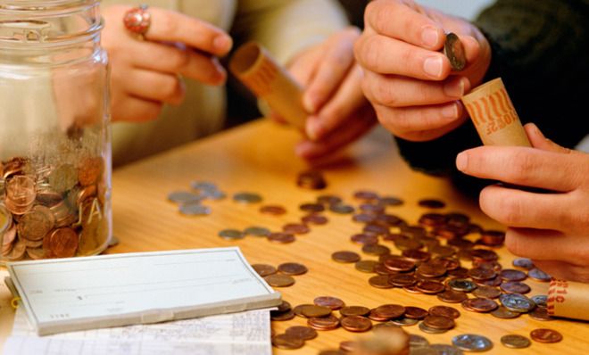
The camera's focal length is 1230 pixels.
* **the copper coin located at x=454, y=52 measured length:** 21 mm
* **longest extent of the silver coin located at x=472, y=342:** 20 mm
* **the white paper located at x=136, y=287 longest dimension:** 132 mm
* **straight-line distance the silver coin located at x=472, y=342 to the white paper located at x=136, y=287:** 176 mm
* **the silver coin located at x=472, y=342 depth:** 625 mm
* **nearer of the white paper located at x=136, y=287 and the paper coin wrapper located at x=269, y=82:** the white paper
